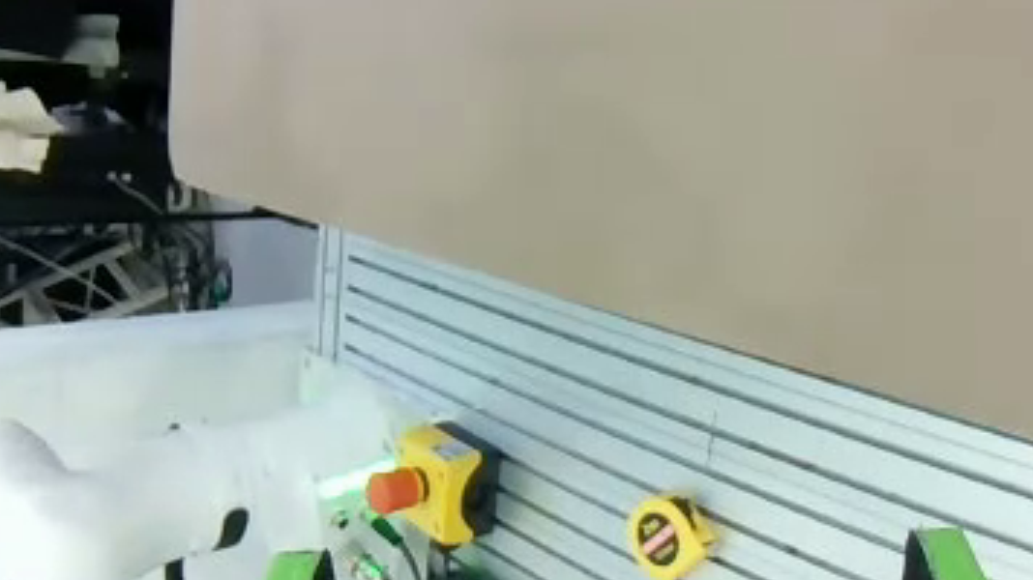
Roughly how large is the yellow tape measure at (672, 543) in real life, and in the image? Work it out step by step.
True size ≈ 5.8 cm
Edge pixels: (645, 502), (690, 569)
Size in pixels = √((690 - 645)² + (569 - 502)²) = 81 px
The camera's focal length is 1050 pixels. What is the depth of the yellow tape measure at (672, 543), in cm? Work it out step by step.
Depth = focal length × true size / size in pixels = 1050 × 5.8 / 81 = 75.2 cm
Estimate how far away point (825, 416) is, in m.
0.65
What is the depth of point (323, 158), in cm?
77.4
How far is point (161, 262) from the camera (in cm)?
328.4
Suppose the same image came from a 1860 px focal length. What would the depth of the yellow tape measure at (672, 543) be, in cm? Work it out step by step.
Depth = focal length × true size / size in pixels = 1860 × 5.8 / 81 = 133.2 cm
